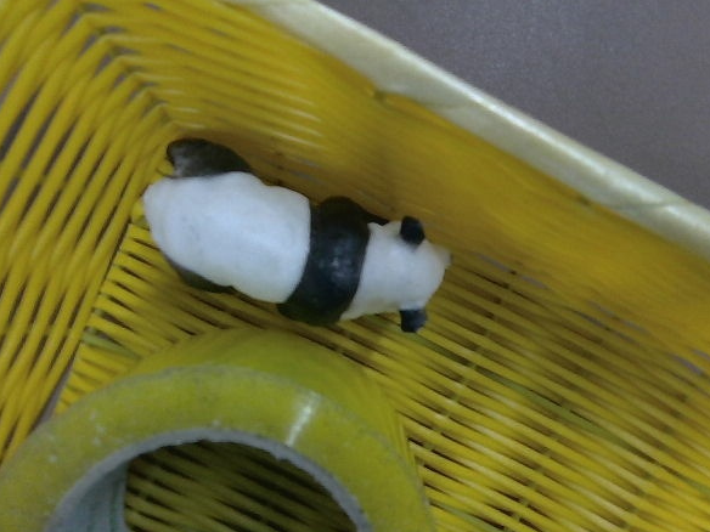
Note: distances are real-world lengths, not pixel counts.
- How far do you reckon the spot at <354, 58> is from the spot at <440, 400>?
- 106 mm
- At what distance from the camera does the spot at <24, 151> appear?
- 136 mm
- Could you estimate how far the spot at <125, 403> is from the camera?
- 123 mm
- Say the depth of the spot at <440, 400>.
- 173 mm
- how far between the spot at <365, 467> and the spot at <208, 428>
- 35 mm
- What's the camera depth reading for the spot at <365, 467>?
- 123 mm
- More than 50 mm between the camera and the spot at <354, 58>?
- Yep
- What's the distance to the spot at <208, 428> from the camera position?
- 122 mm
